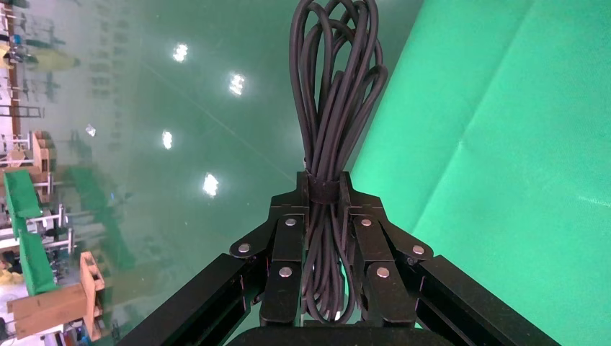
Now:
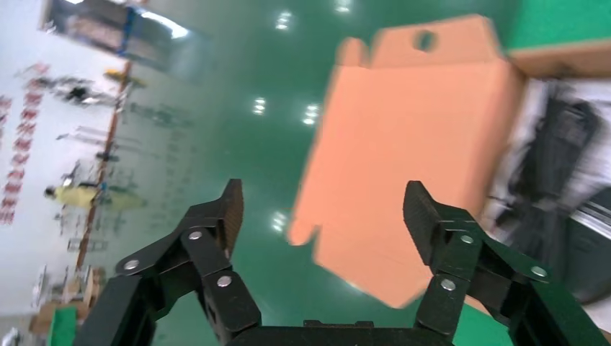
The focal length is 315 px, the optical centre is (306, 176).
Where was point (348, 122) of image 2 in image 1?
out of view
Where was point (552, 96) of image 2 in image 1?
out of view
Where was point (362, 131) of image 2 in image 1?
out of view
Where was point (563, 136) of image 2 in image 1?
out of view
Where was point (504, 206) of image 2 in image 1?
out of view
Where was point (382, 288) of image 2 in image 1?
out of view
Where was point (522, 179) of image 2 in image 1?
out of view
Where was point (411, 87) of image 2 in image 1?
out of view
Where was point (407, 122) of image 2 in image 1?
out of view
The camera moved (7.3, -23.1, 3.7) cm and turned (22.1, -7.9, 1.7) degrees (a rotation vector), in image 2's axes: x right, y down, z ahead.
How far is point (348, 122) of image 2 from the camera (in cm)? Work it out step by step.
Same point in image 1: out of view, so can't triangulate
Depth: about 41.9 cm
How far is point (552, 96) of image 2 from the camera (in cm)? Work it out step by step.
Same point in image 1: out of view, so can't triangulate
Depth: about 27.2 cm
